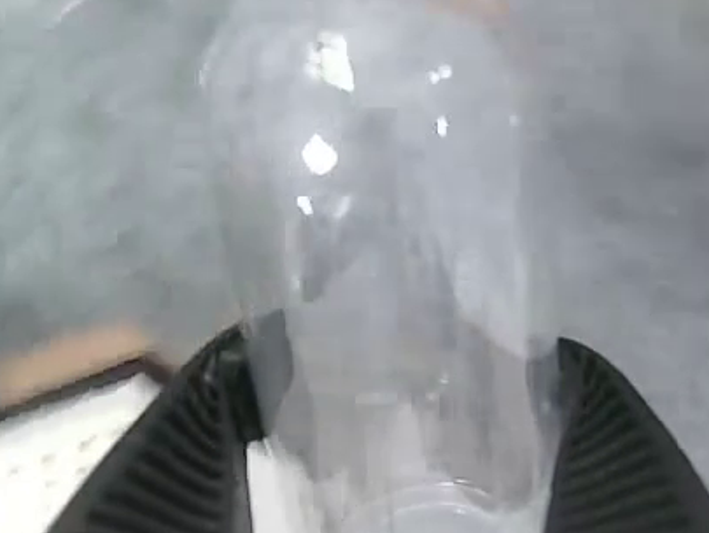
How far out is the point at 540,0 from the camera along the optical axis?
192 millimetres

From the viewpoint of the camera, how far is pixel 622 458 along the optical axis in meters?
0.10

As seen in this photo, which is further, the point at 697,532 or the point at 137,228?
the point at 137,228

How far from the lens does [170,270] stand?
0.23 metres

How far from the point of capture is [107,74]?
0.21m

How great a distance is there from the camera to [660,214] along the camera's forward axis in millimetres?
214

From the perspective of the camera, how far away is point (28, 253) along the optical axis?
0.23 metres

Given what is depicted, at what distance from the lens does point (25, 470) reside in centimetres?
23.5

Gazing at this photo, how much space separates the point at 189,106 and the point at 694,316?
0.15 metres

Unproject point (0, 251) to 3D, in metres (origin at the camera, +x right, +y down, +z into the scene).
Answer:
(-0.096, -0.004, 0.230)

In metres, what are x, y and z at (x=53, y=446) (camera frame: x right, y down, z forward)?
(-0.083, 0.049, 0.233)

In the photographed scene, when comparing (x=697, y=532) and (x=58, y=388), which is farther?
(x=58, y=388)

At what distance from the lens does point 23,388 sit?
0.813 ft

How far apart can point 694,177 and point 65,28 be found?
0.552 feet

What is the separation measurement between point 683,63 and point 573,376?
117 mm
